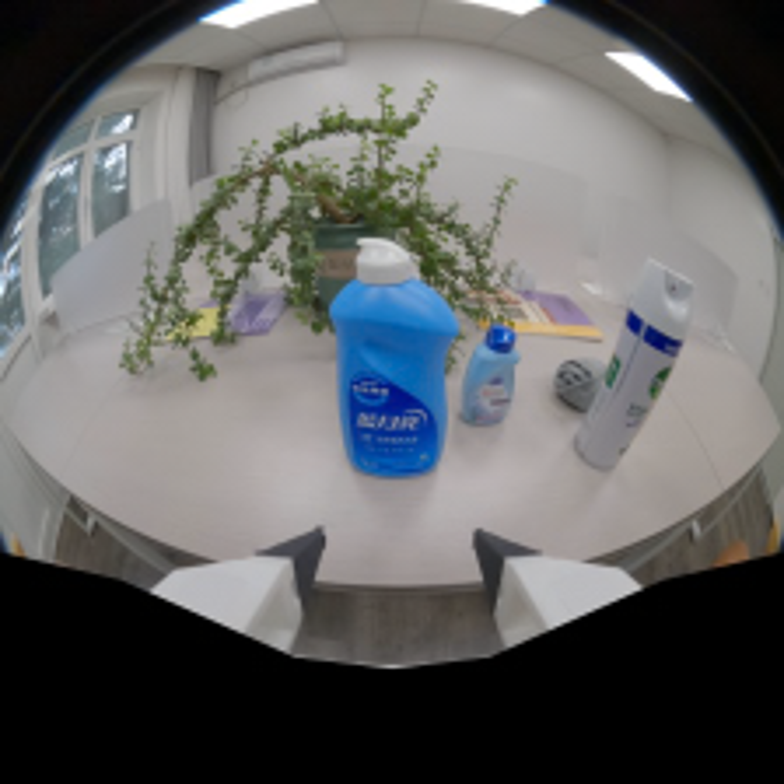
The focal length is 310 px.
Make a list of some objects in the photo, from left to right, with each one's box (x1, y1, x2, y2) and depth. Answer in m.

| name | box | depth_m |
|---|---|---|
| green potted plant | [119, 80, 518, 382] | 0.313 |
| yellow book | [168, 308, 217, 340] | 0.545 |
| blue detergent bottle | [329, 238, 458, 476] | 0.178 |
| small blue bottle | [462, 326, 518, 427] | 0.282 |
| yellow book | [500, 290, 602, 340] | 0.528 |
| purple book | [518, 290, 592, 326] | 0.546 |
| gray ball | [553, 357, 606, 413] | 0.319 |

